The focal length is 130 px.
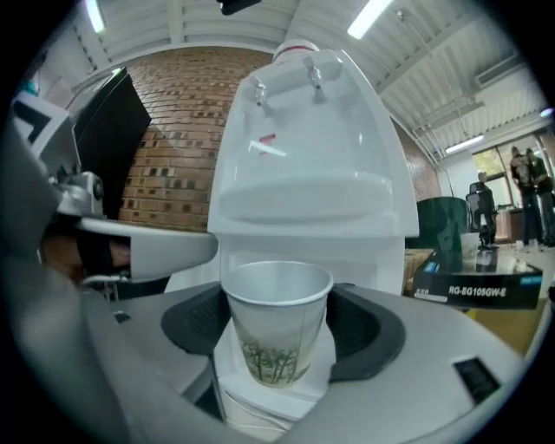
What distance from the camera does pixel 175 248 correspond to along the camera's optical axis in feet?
0.261

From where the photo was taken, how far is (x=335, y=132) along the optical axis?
17.9cm

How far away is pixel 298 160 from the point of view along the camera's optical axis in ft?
0.649

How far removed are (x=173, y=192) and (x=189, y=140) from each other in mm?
317

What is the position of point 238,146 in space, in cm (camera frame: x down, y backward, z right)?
(-14.4, -23.7, -7.9)

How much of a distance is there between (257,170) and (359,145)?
169 mm

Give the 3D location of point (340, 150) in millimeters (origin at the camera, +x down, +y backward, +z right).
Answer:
(-103, -173, 94)

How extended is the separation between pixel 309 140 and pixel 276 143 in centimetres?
6.0

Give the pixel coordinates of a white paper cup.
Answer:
(277,323)

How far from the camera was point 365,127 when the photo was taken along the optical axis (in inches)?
5.94

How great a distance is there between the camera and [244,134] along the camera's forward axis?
0.244 metres

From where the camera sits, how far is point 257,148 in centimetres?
23.0

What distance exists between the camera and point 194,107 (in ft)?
1.981

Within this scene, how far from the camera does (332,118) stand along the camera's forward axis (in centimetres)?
18.2

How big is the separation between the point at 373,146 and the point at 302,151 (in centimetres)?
10.8

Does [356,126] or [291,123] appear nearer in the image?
[356,126]

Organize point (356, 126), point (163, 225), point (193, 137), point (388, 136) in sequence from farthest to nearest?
point (193, 137)
point (163, 225)
point (356, 126)
point (388, 136)

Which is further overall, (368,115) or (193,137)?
(193,137)
